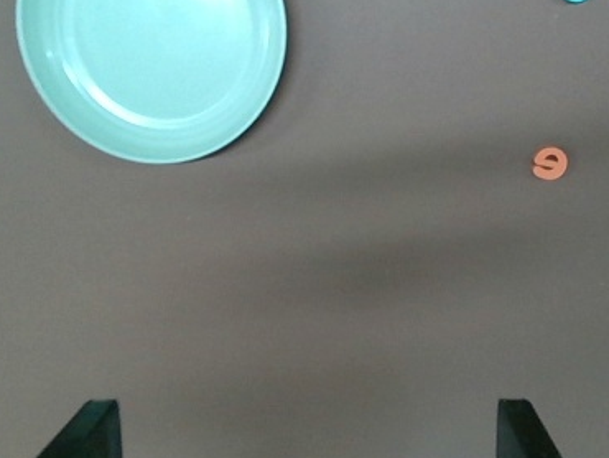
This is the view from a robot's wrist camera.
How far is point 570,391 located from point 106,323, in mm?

397

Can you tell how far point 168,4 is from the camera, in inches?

18.5

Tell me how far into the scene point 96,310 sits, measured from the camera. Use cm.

56.1

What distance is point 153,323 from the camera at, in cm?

55.9

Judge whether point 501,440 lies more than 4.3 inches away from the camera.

Yes.

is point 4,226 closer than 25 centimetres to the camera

No.

